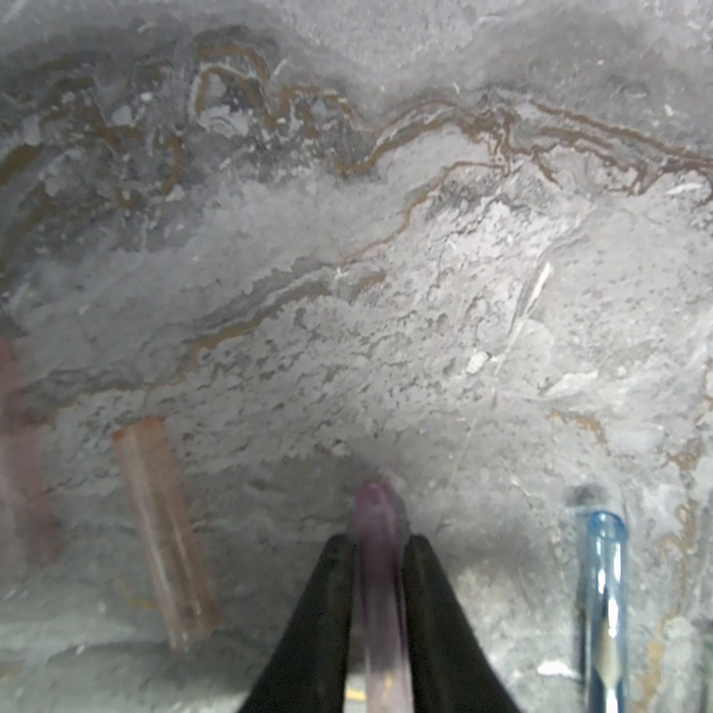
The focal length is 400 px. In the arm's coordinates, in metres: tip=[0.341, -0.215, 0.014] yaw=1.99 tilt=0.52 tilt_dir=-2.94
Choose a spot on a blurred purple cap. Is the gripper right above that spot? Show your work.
Blurred purple cap: at (375, 512)
Where the gripper would land: (380, 563)
Offset right in the picture ~ -0.001 m
Offset up in the picture ~ 0.012 m
Picture right, in the arm's axes = (cos(yaw), sin(yaw)) = (cos(1.99), sin(1.99)) = (-0.407, 0.913)
Picture up, in the arm's axes = (-sin(yaw), cos(yaw)) = (-0.913, -0.407)
Move = offset right * picture right + offset up * picture up = -0.001 * (-0.407, 0.913) + 0.012 * (-0.913, -0.407) = (-0.011, -0.006) m
Goal = tip + move = (0.341, -0.215) + (-0.011, -0.006) = (0.330, -0.221) m
Length of the move = sqrt((-0.011)**2 + (-0.006)**2) = 0.013 m
Lined up (within 0.02 m)? 0.013 < 0.02, so yes
